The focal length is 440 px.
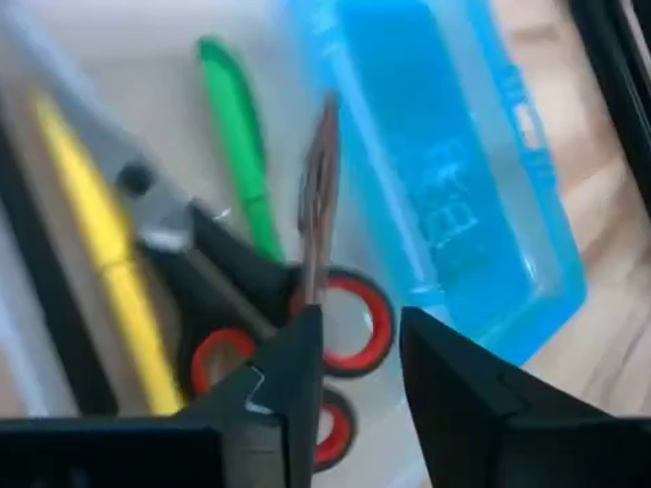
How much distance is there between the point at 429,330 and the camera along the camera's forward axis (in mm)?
90

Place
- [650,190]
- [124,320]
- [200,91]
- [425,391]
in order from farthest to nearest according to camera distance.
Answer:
[650,190], [200,91], [124,320], [425,391]

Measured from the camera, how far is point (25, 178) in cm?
14.4

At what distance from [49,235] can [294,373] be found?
11.9 cm

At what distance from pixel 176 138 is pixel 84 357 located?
0.093 metres

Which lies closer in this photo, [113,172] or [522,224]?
[113,172]

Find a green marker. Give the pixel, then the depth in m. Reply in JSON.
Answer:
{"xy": [235, 124], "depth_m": 0.183}

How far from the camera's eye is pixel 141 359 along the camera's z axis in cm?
14.4

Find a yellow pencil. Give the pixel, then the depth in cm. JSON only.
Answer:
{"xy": [103, 258], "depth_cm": 14.4}

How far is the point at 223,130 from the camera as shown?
18.8cm

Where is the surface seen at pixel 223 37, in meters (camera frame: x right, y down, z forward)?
(-0.048, -0.097, 0.206)

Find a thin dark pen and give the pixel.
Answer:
(319, 191)

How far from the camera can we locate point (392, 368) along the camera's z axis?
225 millimetres

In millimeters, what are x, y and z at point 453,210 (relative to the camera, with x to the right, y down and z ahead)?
(79, -20, 271)

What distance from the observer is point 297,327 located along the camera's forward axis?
91 mm

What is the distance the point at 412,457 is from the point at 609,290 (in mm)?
243

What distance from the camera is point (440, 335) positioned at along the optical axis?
0.285ft

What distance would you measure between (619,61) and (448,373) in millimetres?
439

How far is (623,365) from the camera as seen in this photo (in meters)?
0.351

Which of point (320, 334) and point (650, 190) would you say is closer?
point (320, 334)
